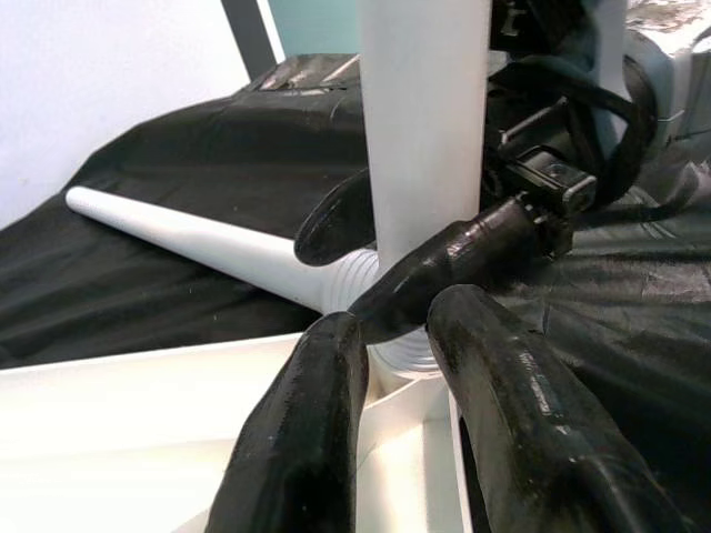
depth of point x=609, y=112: 0.137 meters
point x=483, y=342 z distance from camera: 0.074 meters
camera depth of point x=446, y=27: 0.111 meters
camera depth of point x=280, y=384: 0.071 meters
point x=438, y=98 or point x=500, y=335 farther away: point x=438, y=98
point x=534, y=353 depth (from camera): 0.069 meters
